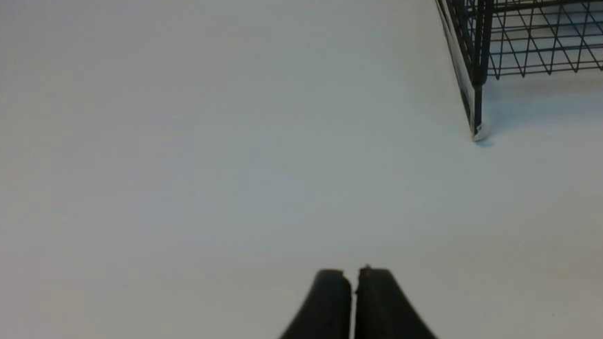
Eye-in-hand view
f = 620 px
Taking depth into account, what's the distance between the surface at <368, 5> and the surface at <237, 88> (inches)? Leave out the unit.
Answer:
5.2
Verify: the surface at <230, 302> has smaller depth from the camera than the surface at <239, 113>. Yes or no?
Answer:
yes
Range to the surface at <235, 69> (inches)? Leave out the unit.
Answer:
17.1
The surface at <237, 88> vs the surface at <20, 267>, which is nearer the lens?
Answer:
surface at <20, 267>
How far do you reckon the surface at <20, 267> is from the surface at <235, 69> (inches)? Leave out the unit.
Answer:
7.4
Compute the depth of the surface at <368, 5> in camera coordinates. In inches, please. Leave out the unit.
Answer:
18.7
Please tell me the depth of the surface at <197, 309> as seen from the camera. In inches, please. Leave out the unit.
Answer:
11.5
